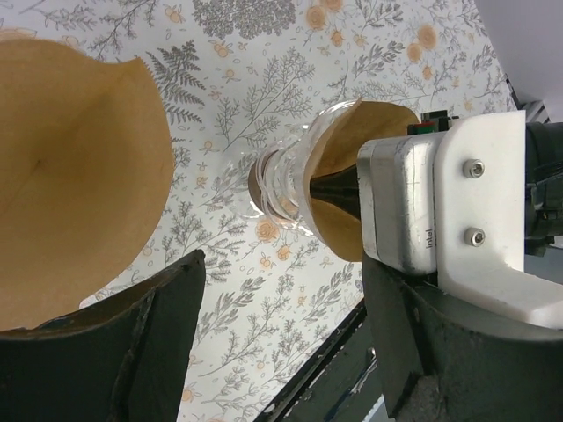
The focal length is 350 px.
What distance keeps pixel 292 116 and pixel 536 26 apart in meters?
0.492

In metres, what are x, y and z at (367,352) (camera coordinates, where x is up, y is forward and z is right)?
(-0.208, 0.505, 0.118)

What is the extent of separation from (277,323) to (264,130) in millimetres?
244

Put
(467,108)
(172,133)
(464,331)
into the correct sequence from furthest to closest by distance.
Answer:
(467,108), (172,133), (464,331)

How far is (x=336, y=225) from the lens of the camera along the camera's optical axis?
22.7 centimetres

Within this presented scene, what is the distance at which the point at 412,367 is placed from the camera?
0.289ft

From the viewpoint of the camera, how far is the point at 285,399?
0.454m

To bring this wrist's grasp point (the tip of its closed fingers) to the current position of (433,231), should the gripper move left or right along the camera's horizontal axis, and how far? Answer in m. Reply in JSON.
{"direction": "right", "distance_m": 0.044}

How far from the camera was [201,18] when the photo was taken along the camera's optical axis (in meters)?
0.382

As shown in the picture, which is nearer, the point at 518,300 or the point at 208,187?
the point at 518,300

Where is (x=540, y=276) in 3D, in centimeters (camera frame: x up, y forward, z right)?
(-13.0, 68.4, 50.9)

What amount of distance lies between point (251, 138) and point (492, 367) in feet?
1.261

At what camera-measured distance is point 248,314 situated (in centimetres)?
42.3

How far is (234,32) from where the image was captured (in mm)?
399

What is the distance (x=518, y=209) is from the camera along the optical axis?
0.101 meters

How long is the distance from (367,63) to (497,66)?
11.96 inches

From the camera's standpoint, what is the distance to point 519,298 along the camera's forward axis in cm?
8.3

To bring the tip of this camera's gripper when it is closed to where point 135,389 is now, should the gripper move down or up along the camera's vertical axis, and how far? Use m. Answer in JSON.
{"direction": "down", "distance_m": 0.022}

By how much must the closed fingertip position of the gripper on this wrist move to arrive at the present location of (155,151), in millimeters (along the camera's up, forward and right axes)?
(47, 7, -58)

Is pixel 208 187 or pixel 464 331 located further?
pixel 208 187

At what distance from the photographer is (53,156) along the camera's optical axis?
0.571 feet

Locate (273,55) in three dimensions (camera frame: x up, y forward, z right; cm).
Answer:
(19.2, 42.2, -1.7)

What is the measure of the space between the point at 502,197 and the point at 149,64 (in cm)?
36.5

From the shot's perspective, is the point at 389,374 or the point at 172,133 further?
the point at 172,133

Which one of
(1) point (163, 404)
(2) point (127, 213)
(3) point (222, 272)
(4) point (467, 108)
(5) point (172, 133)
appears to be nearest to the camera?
(1) point (163, 404)

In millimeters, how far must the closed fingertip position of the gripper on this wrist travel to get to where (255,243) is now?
277
